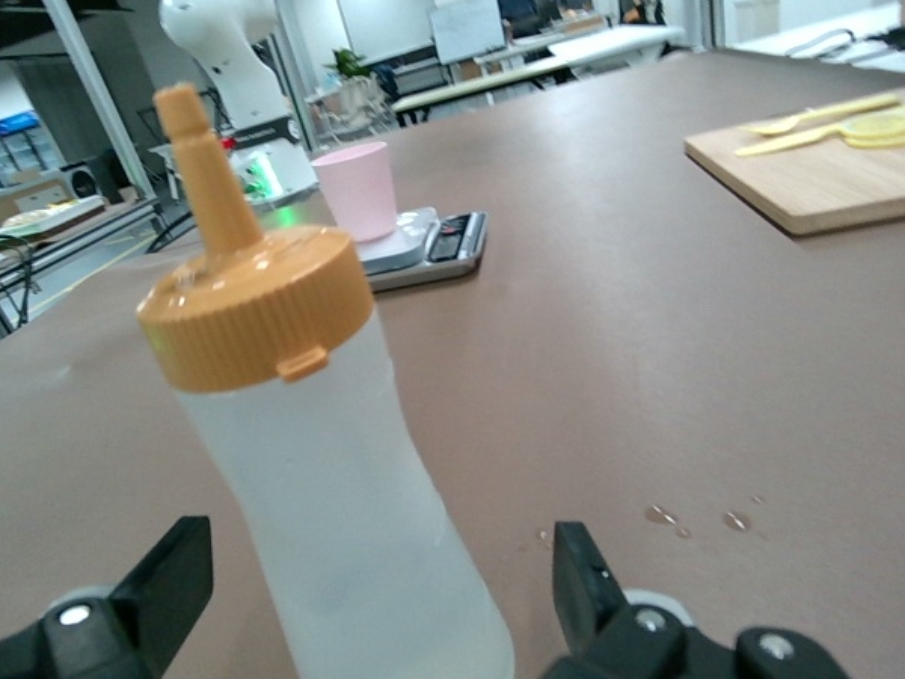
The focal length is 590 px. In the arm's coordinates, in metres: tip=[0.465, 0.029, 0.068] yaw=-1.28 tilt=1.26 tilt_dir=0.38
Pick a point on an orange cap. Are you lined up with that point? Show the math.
Orange cap: pixel (257, 310)
Going straight down, the gripper lands at: (387, 531)
Error right in the image ≈ 0.000 m
Error up in the image ≈ -0.020 m, after correcting for the viewing angle (in raw pixels, the point is above the landing spot)
Image right, in the arm's axes = (cos(yaw), sin(yaw)) = (cos(-1.28), sin(-1.28)) = (0.287, -0.958)
Image up, in the arm's axes = (-sin(yaw), cos(yaw)) = (0.958, 0.287)
Move = error right × image right + error up × image up = 0.000 × (0.287, -0.958) + (-0.020) × (0.958, 0.287) = (-0.019, -0.006) m
New position = tip + move = (0.465, 0.029) + (-0.019, -0.006) = (0.446, 0.023) m
Length of the move = √((-0.019)² + (-0.006)²) = 0.01992 m
Lined up (within 0.02 m)? 0.01992 < 0.02, so yes
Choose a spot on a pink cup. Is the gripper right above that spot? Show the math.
Pink cup: pixel (356, 172)
Going straight down, the gripper lands at: (387, 531)
Error right in the image ≈ -0.040 m
Error up in the image ≈ 0.427 m
Image right, in the arm's axes = (cos(yaw), sin(yaw)) = (cos(-1.28), sin(-1.28)) = (0.287, -0.958)
Image up, in the arm's axes = (-sin(yaw), cos(yaw)) = (0.958, 0.287)
Move = error right × image right + error up × image up = -0.040 × (0.287, -0.958) + 0.427 × (0.958, 0.287) = (0.398, 0.161) m
New position = tip + move = (0.465, 0.029) + (0.398, 0.161) = (0.863, 0.190) m
Length of the move = √(0.398² + 0.161²) = 0.429 m
Lined up (within 0.02 m)? 0.429 ≥ 0.02, so no
